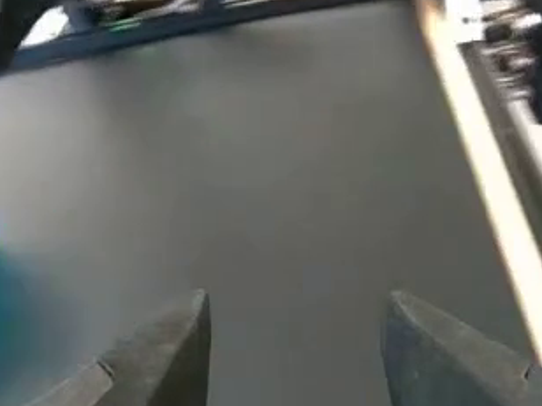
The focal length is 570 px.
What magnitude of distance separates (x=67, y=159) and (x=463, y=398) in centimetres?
45.6

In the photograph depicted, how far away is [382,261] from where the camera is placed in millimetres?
339

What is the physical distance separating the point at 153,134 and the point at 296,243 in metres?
0.18

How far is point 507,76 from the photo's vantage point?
2.083ft

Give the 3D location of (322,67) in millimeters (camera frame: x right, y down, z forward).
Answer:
(44, -117, 501)

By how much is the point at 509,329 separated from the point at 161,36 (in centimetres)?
45.8

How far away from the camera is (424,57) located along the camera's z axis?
481mm

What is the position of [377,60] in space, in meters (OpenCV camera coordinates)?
(0.090, -0.120, 0.491)

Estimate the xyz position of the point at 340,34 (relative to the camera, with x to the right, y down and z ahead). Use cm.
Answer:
(6.3, -15.5, 53.3)

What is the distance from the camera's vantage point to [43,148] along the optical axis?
498 millimetres

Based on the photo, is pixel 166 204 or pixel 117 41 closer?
pixel 166 204

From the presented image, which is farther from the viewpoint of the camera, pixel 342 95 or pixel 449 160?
pixel 342 95

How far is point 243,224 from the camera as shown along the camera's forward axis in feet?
1.26

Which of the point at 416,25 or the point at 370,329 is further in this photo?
the point at 416,25

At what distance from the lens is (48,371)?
32.8 centimetres

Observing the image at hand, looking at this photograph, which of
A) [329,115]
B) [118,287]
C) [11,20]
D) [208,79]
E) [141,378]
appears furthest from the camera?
[208,79]

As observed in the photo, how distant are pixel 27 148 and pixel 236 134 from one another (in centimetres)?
19.7

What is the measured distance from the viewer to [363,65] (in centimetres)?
48.8

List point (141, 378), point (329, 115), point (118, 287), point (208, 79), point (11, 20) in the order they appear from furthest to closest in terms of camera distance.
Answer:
point (208, 79)
point (329, 115)
point (118, 287)
point (11, 20)
point (141, 378)

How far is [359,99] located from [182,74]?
179 mm

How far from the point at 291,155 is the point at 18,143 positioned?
26.2 centimetres

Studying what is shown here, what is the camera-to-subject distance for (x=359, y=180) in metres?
0.39

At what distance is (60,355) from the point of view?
0.33 metres
